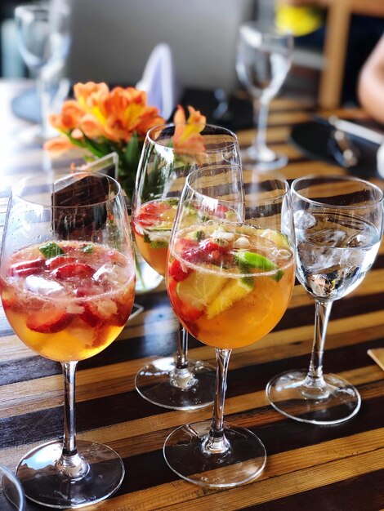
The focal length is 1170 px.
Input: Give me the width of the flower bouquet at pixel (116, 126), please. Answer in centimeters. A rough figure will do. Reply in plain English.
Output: Best guess: 13cm.
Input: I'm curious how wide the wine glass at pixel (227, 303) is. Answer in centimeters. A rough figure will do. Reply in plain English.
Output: I'd estimate 8cm.
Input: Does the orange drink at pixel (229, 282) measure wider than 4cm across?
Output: Yes
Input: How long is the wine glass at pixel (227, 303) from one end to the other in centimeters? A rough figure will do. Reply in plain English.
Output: About 23cm.
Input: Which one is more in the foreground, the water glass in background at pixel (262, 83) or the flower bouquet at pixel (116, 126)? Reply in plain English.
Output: Pretty sure it's the flower bouquet.
